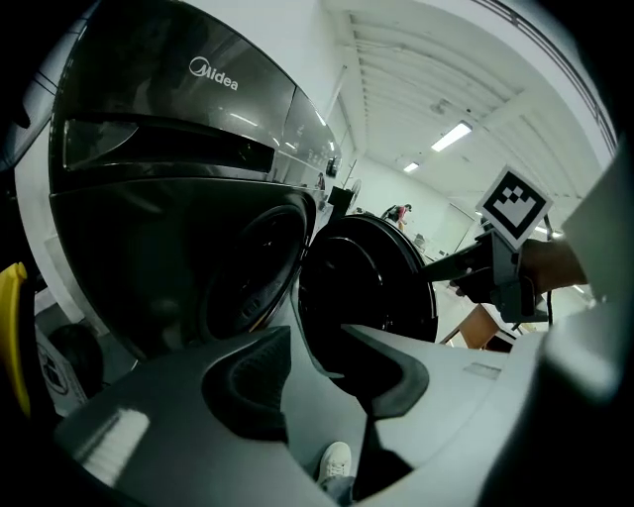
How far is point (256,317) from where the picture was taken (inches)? 17.0
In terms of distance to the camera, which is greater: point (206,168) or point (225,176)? point (225,176)
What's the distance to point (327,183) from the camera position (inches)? 15.8
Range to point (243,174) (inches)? 5.4
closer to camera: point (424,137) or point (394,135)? point (424,137)
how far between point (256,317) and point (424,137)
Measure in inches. 149.8
